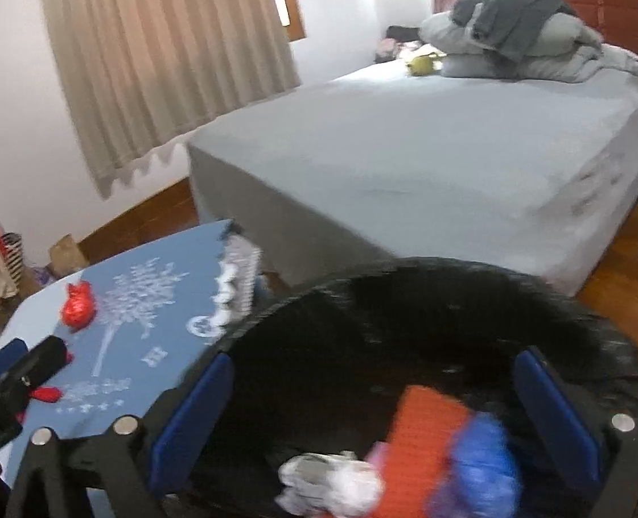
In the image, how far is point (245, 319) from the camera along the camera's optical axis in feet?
1.002

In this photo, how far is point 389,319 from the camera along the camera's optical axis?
1.006ft

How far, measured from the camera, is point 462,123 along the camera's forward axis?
74.1cm

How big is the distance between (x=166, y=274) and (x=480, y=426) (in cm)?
42.6

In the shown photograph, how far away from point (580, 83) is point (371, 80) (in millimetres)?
995

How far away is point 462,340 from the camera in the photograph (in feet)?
0.939

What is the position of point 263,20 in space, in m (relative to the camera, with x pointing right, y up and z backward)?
(-0.444, 1.601, -1.962)

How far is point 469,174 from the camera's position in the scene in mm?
518

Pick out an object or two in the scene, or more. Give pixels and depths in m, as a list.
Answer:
- grey bed (430, 159): 0.608 m
- white wad (333, 480): 0.244 m
- black-lined bin (487, 278): 0.257 m
- crumpled blue plastic bag (481, 469): 0.209 m

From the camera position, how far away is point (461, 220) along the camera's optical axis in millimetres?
445

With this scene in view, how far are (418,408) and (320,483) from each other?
11.3cm

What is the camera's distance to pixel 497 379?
26.6cm

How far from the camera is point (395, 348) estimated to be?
1.015 feet

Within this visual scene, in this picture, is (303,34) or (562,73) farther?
(303,34)

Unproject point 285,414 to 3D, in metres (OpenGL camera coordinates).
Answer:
(-0.035, -0.145, -0.307)

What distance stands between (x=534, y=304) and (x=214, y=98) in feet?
7.463

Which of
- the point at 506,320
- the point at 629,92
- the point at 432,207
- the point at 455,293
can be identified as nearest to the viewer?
the point at 506,320

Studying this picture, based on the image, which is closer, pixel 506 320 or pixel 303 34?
pixel 506 320
